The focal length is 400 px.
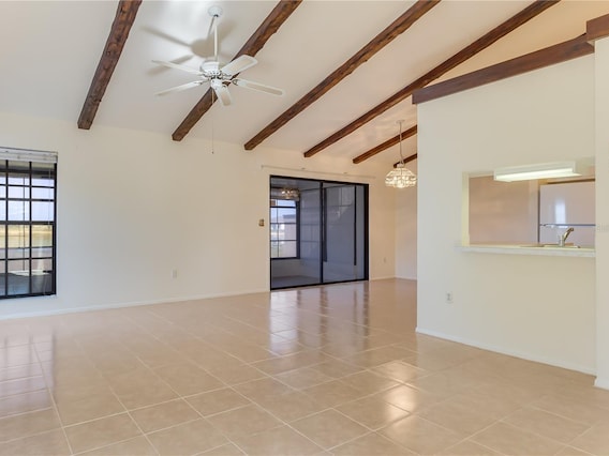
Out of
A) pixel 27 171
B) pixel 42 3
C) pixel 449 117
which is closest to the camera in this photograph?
pixel 42 3

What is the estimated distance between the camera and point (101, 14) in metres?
3.72

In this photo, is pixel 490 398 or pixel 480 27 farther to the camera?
pixel 480 27

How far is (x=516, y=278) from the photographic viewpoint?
383 centimetres

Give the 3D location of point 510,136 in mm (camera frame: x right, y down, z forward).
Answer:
(1934, -861, 3833)

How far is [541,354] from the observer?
3628mm

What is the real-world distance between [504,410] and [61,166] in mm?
5762

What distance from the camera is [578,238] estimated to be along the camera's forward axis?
653 centimetres

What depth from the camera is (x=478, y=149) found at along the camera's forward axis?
4068mm

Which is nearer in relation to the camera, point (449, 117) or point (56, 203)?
point (449, 117)

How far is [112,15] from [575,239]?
23.4 feet

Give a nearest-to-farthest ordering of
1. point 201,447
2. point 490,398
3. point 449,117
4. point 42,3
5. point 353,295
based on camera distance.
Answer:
point 201,447 < point 490,398 < point 42,3 < point 449,117 < point 353,295

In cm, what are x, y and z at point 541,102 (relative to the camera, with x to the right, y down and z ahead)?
(210, -112, 362)

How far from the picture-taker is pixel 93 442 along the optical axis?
7.11 feet

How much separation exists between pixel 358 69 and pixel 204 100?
2.10m

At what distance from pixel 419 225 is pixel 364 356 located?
1.69 m

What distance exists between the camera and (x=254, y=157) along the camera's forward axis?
728 centimetres

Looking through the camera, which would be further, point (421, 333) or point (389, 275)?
point (389, 275)

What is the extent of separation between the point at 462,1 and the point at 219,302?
512 cm

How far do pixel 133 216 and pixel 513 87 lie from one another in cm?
516

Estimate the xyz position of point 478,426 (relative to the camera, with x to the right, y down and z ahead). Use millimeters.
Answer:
(1031, 1180, 2415)

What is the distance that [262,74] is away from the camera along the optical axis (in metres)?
5.06

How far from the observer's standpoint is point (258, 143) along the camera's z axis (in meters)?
7.06
